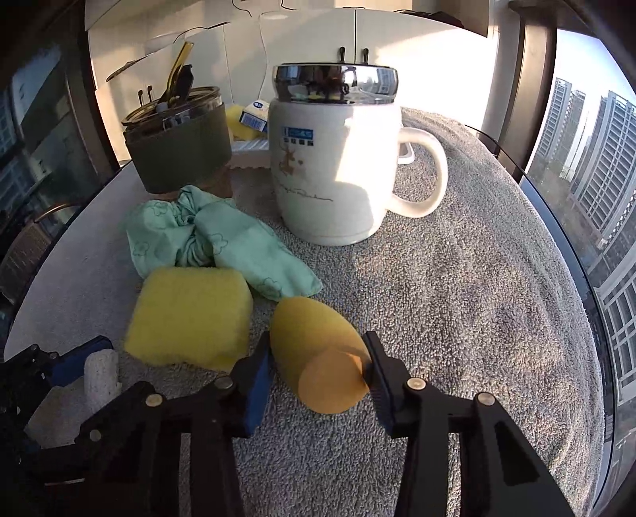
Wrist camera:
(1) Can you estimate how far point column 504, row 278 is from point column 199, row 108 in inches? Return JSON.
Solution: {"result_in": 10.2}
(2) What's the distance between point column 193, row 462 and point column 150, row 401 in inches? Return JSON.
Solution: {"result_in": 1.3}
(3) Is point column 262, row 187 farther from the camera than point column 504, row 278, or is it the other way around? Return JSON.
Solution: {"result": "point column 262, row 187"}
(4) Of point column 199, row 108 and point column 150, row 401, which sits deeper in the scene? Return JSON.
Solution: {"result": "point column 199, row 108"}
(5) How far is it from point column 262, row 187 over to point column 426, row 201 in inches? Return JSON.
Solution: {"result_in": 6.0}
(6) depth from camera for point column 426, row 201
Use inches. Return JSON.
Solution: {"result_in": 5.8}
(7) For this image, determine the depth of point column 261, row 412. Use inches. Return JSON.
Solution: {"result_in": 3.1}
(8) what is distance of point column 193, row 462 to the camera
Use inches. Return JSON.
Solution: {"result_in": 1.7}
